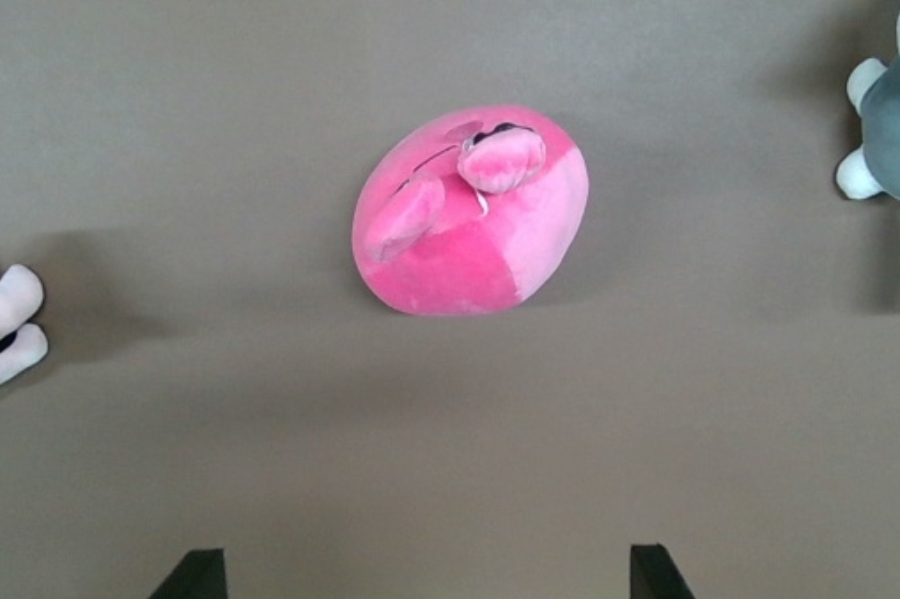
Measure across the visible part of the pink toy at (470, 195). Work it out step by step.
Real span ≈ 14.4 cm
Opposite edges: (470, 108), (470, 312)
Span in pixels = 312 - 108 = 204 px
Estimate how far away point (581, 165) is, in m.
0.52
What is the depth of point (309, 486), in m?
0.66
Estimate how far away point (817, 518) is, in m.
0.65
